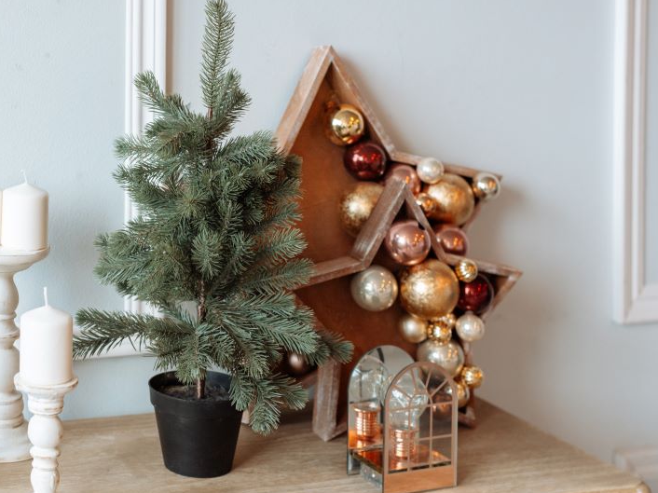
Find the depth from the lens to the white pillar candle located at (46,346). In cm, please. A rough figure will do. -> It's roughly 162 cm from the lens.
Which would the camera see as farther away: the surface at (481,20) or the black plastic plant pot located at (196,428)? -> The surface at (481,20) is deeper.
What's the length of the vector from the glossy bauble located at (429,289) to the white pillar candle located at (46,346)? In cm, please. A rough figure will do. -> Around 58 cm.
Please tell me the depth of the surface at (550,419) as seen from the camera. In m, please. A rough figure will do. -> It's 2.33 m away.
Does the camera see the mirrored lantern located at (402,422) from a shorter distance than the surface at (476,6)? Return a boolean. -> True
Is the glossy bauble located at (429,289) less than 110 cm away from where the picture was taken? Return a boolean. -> False
